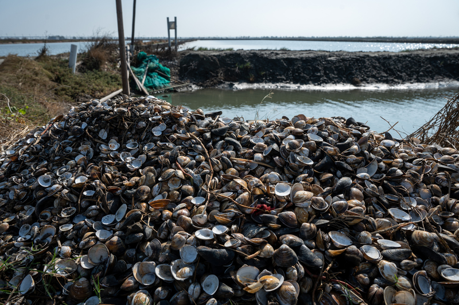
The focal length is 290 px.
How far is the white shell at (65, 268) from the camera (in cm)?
60.0
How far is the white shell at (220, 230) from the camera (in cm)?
61.7
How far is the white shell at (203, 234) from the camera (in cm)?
61.0
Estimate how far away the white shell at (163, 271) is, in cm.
57.8
